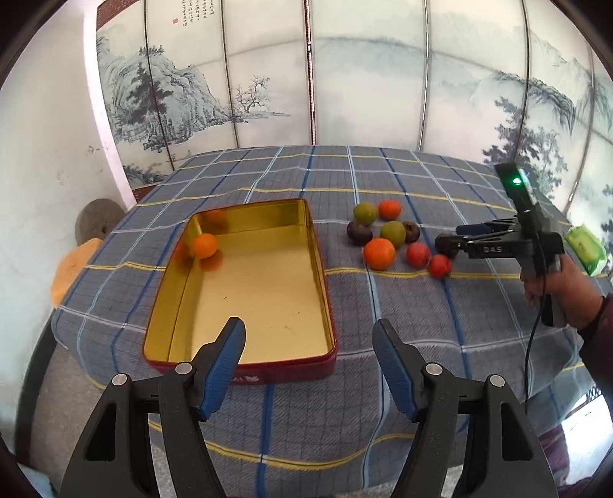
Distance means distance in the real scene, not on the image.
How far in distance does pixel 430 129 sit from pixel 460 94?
0.782ft

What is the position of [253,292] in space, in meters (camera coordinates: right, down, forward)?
(-0.063, 0.040, 0.273)

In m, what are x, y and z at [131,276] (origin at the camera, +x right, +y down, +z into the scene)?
(-0.278, 0.028, 0.296)

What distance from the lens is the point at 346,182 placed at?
475 mm

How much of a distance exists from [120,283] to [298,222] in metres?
0.307

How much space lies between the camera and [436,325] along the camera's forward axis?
218 millimetres

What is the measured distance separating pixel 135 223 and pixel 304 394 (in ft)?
1.605

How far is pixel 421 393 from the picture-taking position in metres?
0.062

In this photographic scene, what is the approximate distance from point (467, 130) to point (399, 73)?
1.291 feet

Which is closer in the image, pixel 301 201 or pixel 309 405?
pixel 309 405

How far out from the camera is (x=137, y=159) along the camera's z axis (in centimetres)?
122.6

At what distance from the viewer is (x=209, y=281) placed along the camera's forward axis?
28.7cm

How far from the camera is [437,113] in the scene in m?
0.772

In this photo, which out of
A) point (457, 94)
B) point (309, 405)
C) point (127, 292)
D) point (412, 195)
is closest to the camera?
point (309, 405)

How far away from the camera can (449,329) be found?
217 millimetres

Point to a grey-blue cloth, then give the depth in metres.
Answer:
[383, 184], 0.466 metres

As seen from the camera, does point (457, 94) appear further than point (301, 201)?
Yes

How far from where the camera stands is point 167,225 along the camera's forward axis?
394mm
